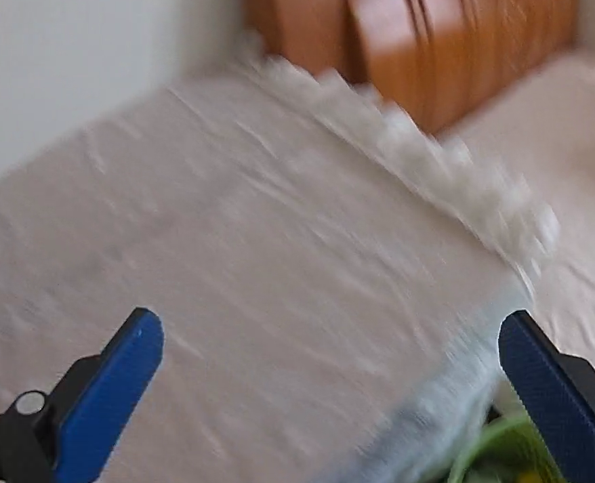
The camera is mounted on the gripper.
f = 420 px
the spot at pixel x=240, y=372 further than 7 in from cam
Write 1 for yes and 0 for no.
1
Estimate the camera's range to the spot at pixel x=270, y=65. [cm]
Roughly 62.0 cm.
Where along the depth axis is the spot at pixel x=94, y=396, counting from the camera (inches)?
Depth: 3.1 in.
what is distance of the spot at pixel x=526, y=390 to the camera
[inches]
Close to 3.5 in.
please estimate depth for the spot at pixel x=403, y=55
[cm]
I'd say 72.7 cm.
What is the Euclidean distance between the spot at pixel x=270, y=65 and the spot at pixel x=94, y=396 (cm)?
They're about 62.5 cm apart.
